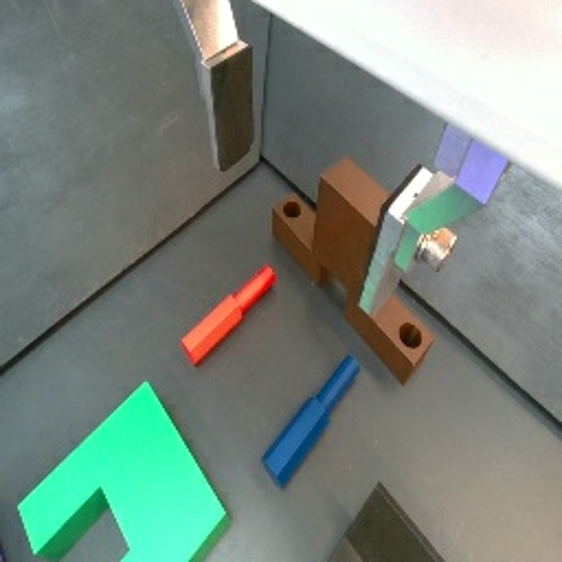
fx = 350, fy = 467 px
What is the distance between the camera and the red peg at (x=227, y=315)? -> Approximately 0.312 meters.
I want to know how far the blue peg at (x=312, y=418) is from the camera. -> I'd say 0.267 meters.
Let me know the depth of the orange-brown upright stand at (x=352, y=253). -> Roughly 0.284 meters from the viewpoint.
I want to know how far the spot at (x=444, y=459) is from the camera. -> Depth: 0.273 meters.
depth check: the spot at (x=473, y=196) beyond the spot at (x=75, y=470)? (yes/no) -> no
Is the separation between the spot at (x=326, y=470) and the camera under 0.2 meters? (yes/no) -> no
